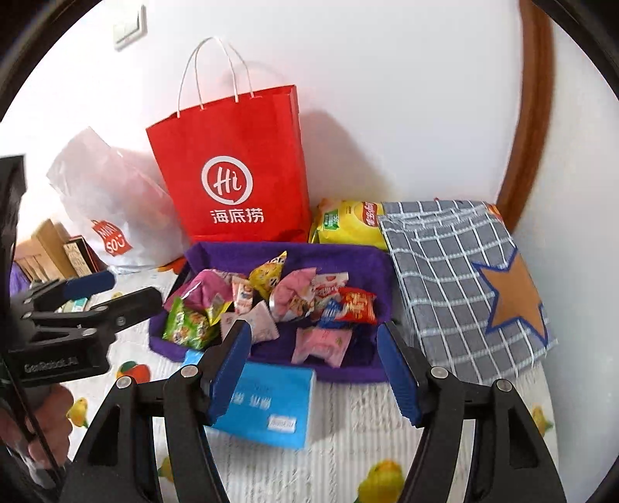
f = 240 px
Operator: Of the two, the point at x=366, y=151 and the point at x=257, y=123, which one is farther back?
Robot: the point at x=366, y=151
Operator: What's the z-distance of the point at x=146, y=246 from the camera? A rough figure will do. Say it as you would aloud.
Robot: thirty-seven centimetres
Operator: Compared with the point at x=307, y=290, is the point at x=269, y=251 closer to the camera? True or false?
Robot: false
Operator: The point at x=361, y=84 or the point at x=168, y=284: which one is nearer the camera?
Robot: the point at x=361, y=84
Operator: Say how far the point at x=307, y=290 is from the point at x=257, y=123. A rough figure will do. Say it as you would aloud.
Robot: twenty-three centimetres
